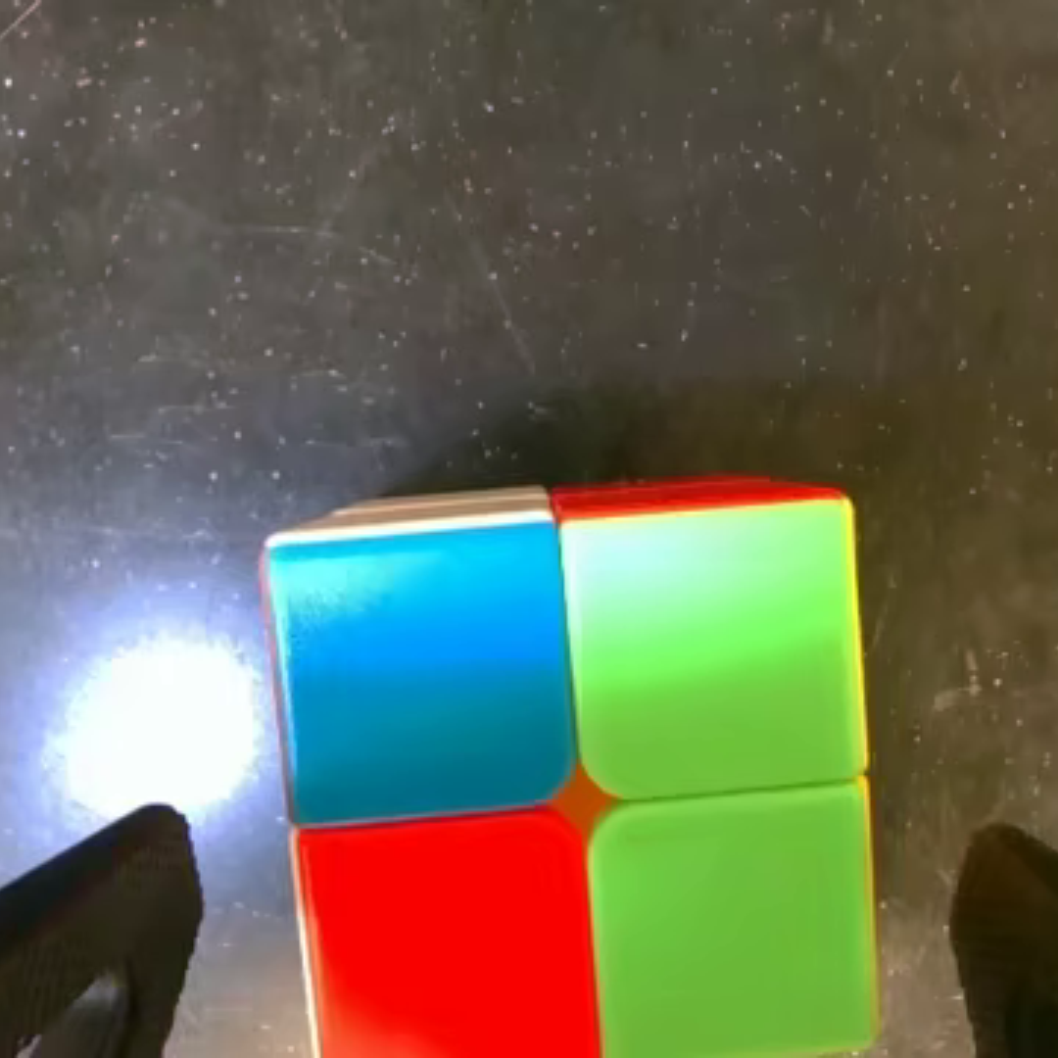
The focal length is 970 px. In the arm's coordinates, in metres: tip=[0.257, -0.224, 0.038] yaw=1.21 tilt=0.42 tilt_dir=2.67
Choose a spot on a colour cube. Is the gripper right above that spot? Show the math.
Colour cube: at (568, 780)
Spot straight below the gripper: (579, 833)
Offset right in the picture ≈ -0.002 m
Offset up in the picture ≈ 0.012 m
Picture right, in the arm's axes = (cos(yaw), sin(yaw)) = (cos(1.21), sin(1.21)) = (0.353, 0.936)
Picture up, in the arm's axes = (-sin(yaw), cos(yaw)) = (-0.936, 0.353)
Move = offset right × picture right + offset up × picture up = -0.002 × (0.353, 0.936) + 0.012 × (-0.936, 0.353) = (-0.012, 0.002) m
New position = tip + move = (0.257, -0.224) + (-0.012, 0.002) = (0.245, -0.222) m
Distance to move = √((-0.012)² + 0.002²) = 0.012 m
Lined up (within 0.02 m)? 0.012 < 0.02, so yes
